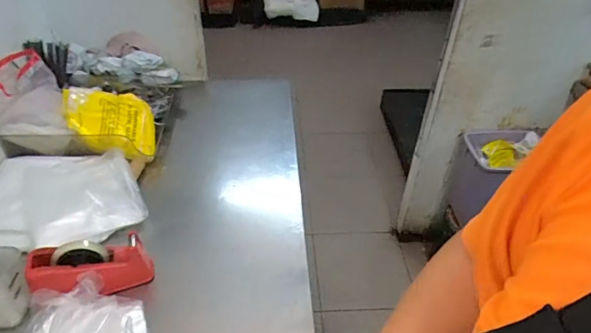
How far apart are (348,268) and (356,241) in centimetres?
12.9

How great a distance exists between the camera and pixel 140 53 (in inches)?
49.32

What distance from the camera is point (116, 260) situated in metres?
0.77

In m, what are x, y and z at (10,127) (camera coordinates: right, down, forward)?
(-0.652, -0.088, 0.990)

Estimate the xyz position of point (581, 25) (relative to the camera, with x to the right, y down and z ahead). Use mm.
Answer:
(873, -428, 1322)

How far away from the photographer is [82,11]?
3.975 feet

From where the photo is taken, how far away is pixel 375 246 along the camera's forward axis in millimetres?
1975

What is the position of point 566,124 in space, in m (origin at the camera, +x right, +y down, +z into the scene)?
(0.178, -0.027, 0.285)

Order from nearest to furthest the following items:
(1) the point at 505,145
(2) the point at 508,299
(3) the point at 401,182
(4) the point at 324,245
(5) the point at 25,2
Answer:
1. (2) the point at 508,299
2. (5) the point at 25,2
3. (1) the point at 505,145
4. (4) the point at 324,245
5. (3) the point at 401,182

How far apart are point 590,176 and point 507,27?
122.6 cm

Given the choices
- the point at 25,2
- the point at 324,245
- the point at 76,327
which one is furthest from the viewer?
the point at 324,245

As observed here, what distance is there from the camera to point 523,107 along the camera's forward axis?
148.4 centimetres

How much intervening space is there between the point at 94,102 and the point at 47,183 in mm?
223

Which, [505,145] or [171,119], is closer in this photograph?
[171,119]

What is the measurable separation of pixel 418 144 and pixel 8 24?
1340 mm

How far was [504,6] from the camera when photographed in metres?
1.25

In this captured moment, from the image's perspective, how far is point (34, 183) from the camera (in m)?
0.93

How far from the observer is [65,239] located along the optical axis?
0.85 metres

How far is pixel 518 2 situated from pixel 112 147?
1178 mm

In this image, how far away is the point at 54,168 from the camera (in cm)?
96.0

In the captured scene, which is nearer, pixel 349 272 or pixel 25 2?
pixel 25 2

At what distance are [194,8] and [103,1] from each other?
24.8 centimetres

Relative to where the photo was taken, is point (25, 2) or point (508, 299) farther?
point (25, 2)
